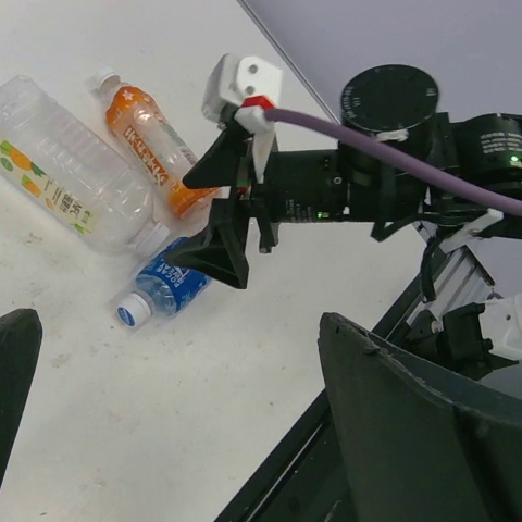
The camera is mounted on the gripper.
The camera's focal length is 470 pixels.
[request] Scanning the image from left to right, is the cap @ 147,247 passed before the bottle @ 32,140?
[reply] no
[request] A point further along the ray from the bottle @ 32,140 past the cap @ 147,247 lies on which side of the cap @ 147,247, right or left?
[reply] right
